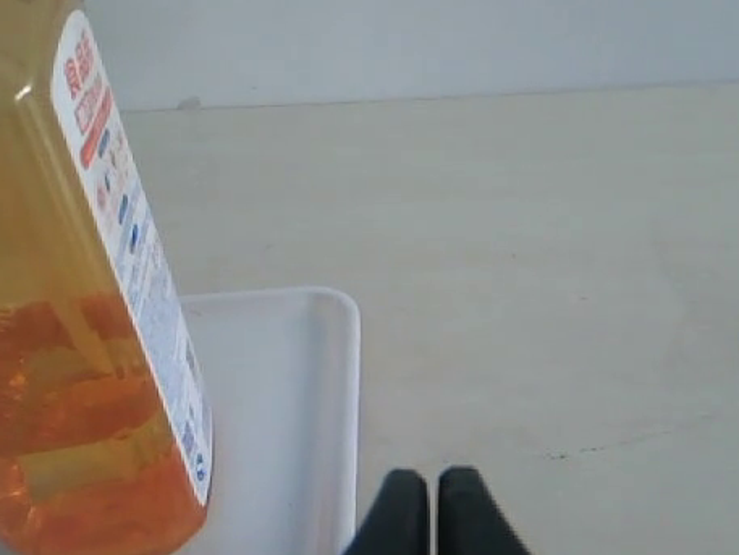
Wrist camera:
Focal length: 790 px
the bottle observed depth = 26cm.
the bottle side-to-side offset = Left by 12cm.
